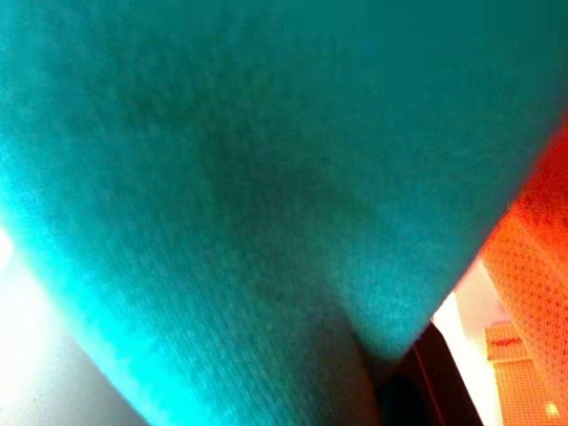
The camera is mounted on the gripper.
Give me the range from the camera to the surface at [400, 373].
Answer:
The camera is 61 millimetres from the surface at [400, 373].
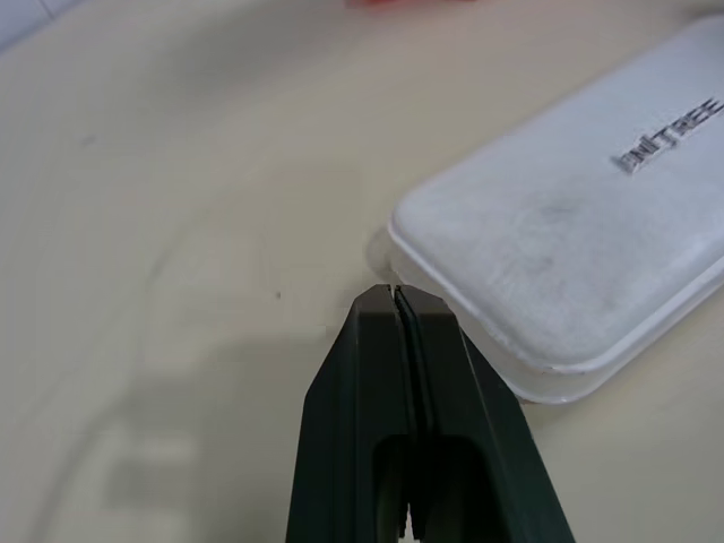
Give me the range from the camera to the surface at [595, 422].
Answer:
The camera is 126 millimetres from the surface at [595, 422].
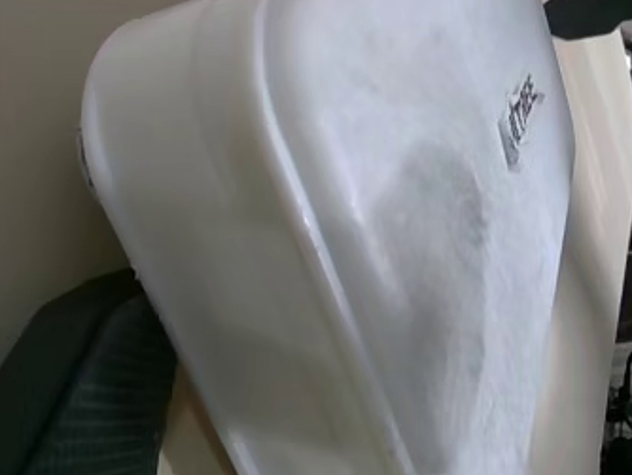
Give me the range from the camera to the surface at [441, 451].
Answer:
The camera is 82 millimetres from the surface at [441, 451].
